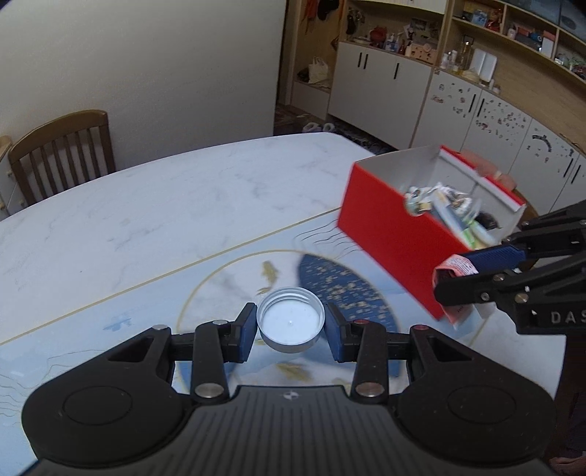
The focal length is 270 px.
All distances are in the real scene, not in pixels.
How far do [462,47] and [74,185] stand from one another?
2.69 meters

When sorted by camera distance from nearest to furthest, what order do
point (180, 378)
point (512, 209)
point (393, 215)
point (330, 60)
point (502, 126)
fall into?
point (180, 378) → point (393, 215) → point (512, 209) → point (502, 126) → point (330, 60)

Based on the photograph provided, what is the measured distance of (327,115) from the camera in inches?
104.45

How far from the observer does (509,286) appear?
0.328 ft

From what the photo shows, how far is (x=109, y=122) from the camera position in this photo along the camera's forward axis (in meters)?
0.87

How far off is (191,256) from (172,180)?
199mm

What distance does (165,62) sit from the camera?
2.828 ft

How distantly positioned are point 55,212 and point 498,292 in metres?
0.61

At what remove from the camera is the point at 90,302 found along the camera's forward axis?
0.27m

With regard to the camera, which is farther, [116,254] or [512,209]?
[512,209]

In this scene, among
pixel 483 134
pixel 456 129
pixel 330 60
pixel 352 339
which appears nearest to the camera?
pixel 352 339

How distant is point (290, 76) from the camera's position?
2.77 m

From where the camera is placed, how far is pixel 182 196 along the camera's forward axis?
1.411 feet

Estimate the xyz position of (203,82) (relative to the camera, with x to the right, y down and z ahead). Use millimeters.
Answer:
(-388, -722, 1031)

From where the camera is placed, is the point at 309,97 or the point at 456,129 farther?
the point at 309,97

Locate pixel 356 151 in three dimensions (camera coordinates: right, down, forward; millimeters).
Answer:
(162, -226, 631)

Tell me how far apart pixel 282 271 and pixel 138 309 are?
0.18 metres

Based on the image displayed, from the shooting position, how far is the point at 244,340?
0.357ft

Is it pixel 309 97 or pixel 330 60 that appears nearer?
pixel 330 60

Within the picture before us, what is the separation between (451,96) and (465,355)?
2148 mm

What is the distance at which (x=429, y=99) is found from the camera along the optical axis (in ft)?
5.54

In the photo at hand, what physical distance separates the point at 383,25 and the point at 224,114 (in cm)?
205.1

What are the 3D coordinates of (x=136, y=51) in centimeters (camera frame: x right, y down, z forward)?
(-60.5, -75.8, 74.9)
